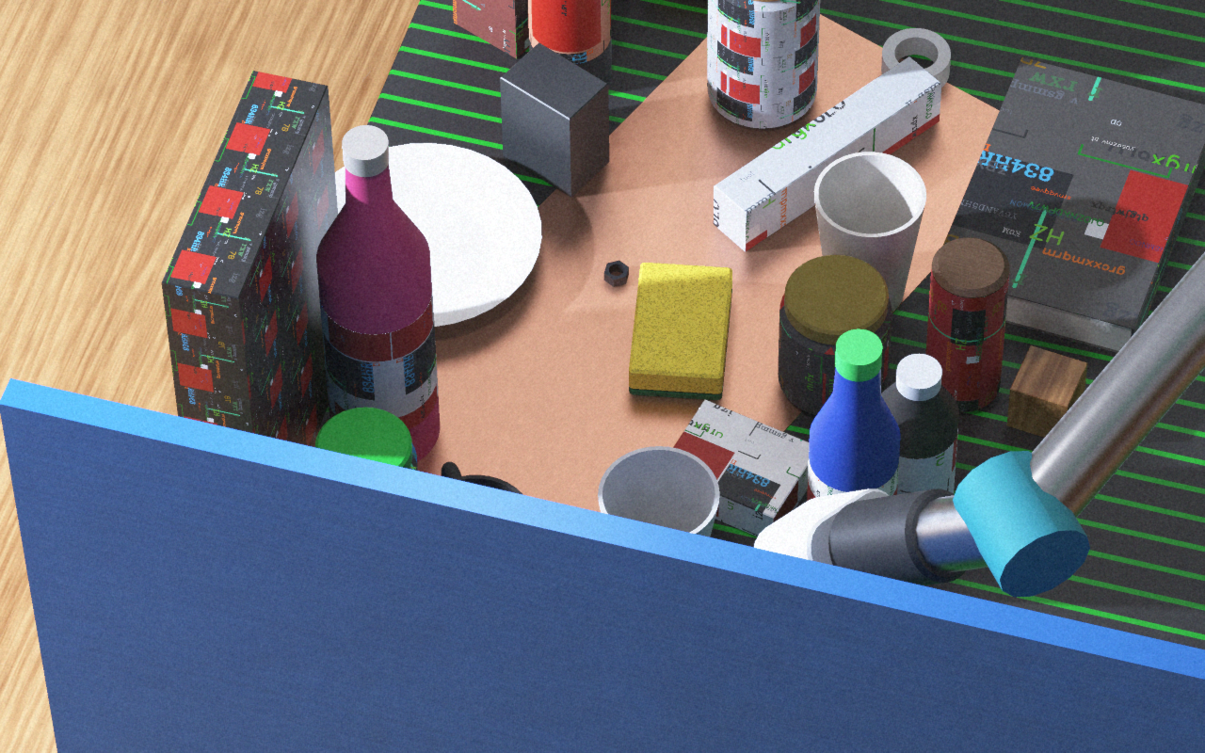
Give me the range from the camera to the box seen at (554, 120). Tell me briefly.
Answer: Depth: 3.57 m.
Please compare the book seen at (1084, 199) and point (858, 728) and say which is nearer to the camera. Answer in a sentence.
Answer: Point (858, 728) is in front.
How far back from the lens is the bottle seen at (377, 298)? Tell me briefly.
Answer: About 3.33 m.
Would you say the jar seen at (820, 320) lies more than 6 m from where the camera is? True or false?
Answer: false
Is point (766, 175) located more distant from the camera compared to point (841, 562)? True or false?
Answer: true
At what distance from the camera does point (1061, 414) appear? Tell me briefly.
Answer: Maybe 3.46 m.
